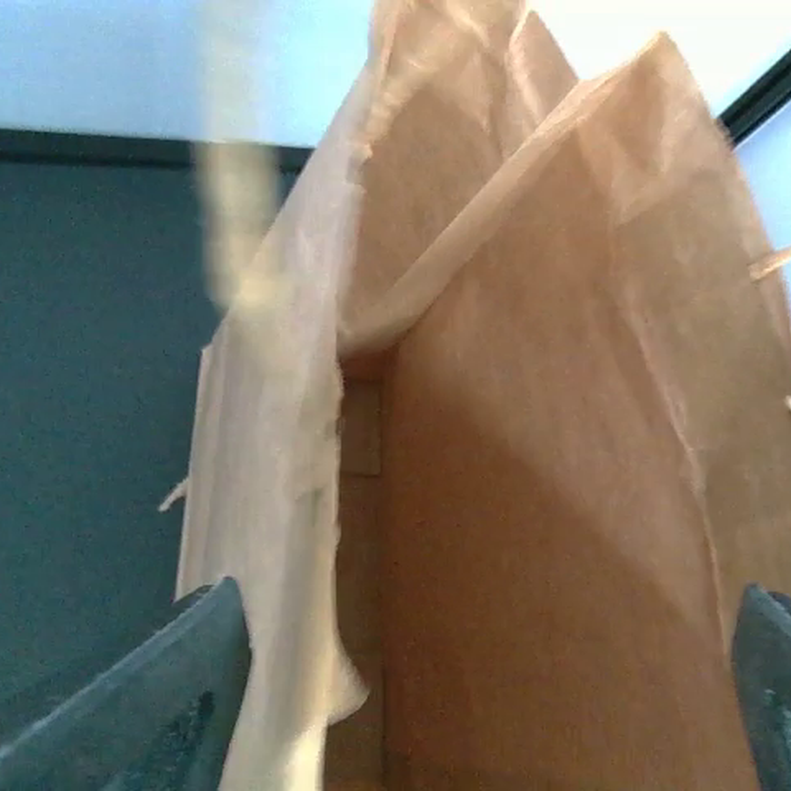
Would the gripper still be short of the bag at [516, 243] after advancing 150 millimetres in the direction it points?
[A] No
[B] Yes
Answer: [B] Yes
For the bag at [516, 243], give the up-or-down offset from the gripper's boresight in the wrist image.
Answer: up 11 millimetres
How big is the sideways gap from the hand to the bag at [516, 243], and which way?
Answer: right 9 millimetres
